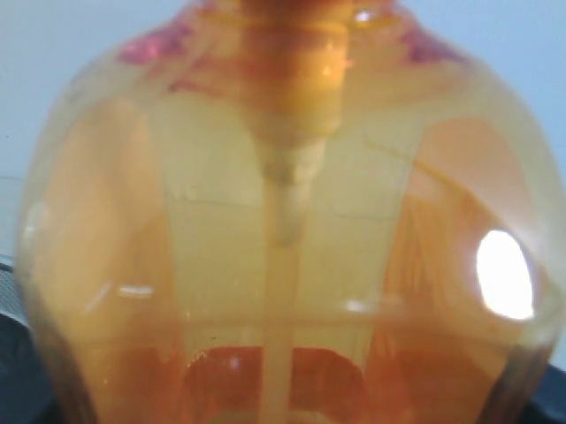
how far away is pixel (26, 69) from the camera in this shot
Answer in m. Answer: Approximately 0.386 m.
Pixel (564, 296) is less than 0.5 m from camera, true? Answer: Yes.
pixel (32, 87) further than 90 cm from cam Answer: No.
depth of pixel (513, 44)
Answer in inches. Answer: Approximately 12.6 in.
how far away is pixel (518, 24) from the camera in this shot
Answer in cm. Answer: Approximately 31.3 cm.
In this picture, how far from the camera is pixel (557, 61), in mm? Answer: Approximately 322 mm.
